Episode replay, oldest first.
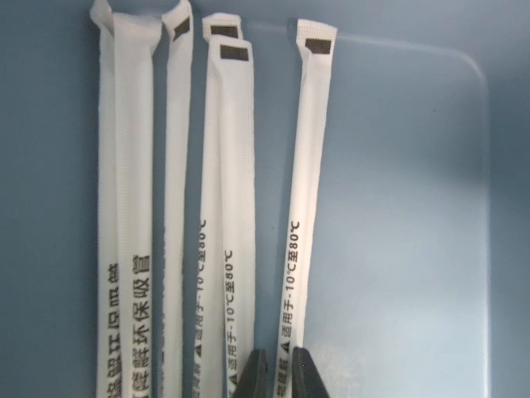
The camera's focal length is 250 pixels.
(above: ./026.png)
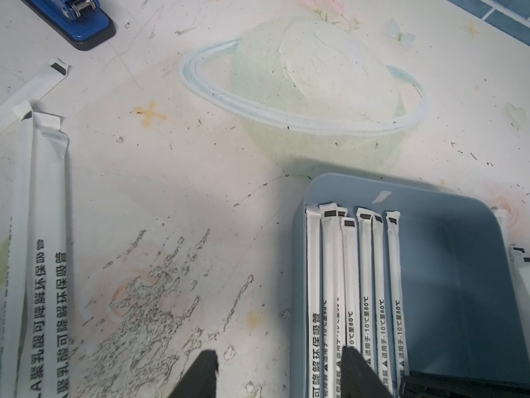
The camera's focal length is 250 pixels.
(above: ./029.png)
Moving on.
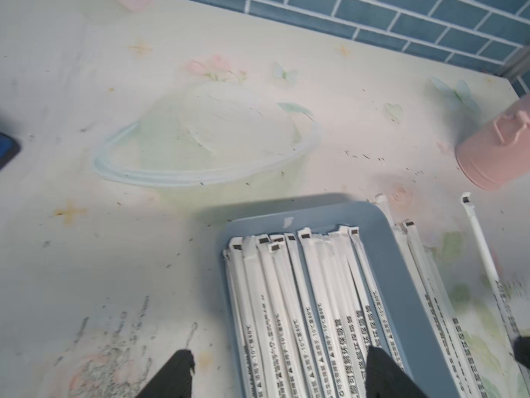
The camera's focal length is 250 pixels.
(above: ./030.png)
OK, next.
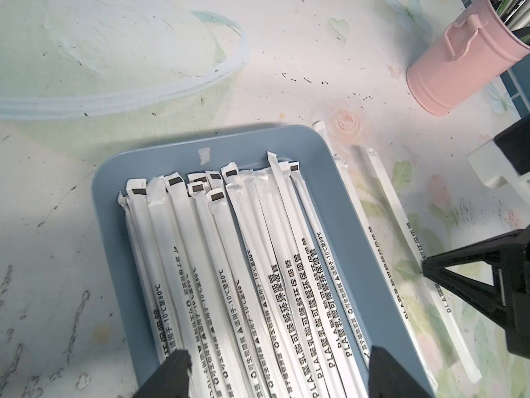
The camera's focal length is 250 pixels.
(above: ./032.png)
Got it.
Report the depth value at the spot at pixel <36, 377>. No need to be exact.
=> 16 centimetres
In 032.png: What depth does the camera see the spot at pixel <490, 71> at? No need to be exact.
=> 31 centimetres
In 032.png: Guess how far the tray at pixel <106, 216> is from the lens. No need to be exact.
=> 17 centimetres
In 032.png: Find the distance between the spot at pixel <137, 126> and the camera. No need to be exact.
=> 23 centimetres
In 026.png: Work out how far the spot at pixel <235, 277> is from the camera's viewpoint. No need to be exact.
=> 9 centimetres
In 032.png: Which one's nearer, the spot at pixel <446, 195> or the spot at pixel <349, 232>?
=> the spot at pixel <349, 232>
